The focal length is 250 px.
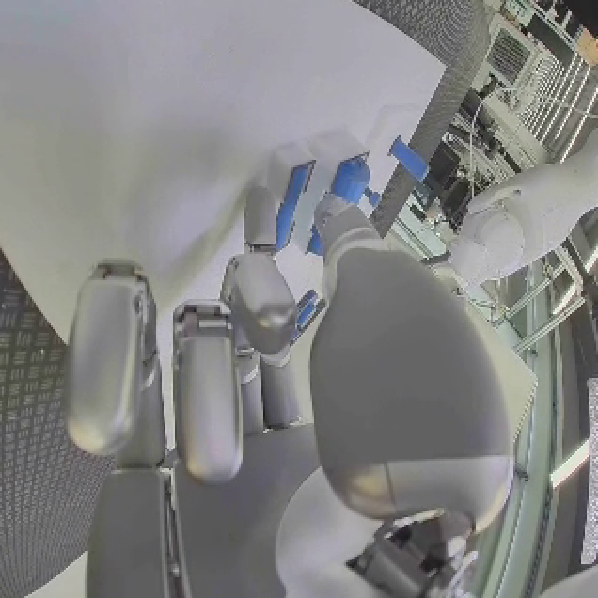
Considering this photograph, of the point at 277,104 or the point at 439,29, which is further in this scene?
the point at 439,29

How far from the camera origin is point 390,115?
0.644 ft

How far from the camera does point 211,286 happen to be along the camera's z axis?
148mm

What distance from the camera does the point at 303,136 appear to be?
0.126 m

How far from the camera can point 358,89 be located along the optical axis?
134mm

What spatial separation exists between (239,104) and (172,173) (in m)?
0.033

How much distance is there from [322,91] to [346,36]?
27mm

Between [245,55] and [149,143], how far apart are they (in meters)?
0.041

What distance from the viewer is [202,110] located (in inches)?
2.91

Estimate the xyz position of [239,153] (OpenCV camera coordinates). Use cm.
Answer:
(-2.6, -5.0, 10.0)

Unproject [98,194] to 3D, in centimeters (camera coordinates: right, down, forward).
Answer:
(-6.4, -2.5, 6.3)

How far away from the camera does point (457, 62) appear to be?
0.891 feet

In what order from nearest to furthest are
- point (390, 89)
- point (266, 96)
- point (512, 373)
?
point (266, 96) → point (390, 89) → point (512, 373)

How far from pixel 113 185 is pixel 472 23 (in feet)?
1.507

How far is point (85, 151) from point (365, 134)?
7.37 inches

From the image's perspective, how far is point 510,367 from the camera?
1.121 meters

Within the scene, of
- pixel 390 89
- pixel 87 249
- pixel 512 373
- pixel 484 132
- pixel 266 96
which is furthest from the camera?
pixel 512 373

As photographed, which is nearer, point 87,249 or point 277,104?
point 87,249

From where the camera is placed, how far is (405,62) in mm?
159

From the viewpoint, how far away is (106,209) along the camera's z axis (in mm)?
68

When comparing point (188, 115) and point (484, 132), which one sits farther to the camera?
point (484, 132)

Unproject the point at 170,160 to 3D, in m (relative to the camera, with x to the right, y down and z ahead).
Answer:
(-0.046, -0.038, 0.077)

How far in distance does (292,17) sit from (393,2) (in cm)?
8.8
